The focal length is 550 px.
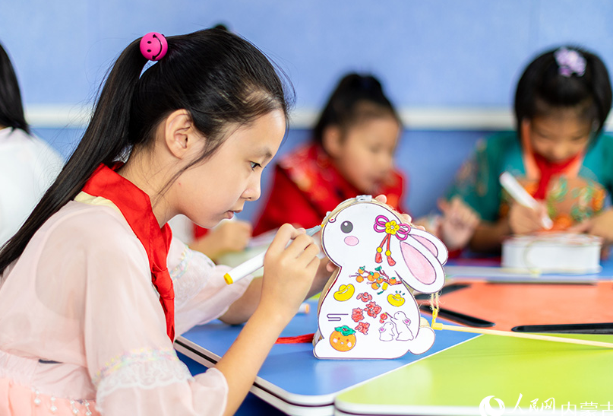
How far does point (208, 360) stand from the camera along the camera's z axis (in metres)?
0.74

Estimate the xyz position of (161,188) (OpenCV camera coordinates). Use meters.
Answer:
(-0.19, -0.03, 0.73)

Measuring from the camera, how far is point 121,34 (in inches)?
74.8

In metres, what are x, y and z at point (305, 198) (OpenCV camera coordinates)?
(0.00, -0.03, 1.73)

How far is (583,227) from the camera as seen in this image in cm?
149

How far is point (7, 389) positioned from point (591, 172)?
1569mm

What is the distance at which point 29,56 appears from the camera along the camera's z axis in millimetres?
1937

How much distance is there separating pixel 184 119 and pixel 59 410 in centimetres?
37

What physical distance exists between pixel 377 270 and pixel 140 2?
1552mm

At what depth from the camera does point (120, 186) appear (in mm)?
698

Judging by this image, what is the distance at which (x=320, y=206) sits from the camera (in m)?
1.71

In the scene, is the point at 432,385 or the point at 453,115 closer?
the point at 432,385

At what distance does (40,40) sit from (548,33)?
172cm

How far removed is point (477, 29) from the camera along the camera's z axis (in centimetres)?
184

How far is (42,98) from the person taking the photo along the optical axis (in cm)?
197

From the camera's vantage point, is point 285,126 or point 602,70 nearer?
point 285,126

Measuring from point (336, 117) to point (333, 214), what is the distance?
1067 mm

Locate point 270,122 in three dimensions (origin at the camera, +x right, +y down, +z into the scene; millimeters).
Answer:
(-47, -113, 736)

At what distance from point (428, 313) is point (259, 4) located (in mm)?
1329

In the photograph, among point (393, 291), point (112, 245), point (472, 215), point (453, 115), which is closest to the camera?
point (112, 245)

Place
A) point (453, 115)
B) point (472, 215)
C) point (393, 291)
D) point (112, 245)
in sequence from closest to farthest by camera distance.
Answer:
point (112, 245) → point (393, 291) → point (472, 215) → point (453, 115)

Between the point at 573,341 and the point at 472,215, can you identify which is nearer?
the point at 573,341

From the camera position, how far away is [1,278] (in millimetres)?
718
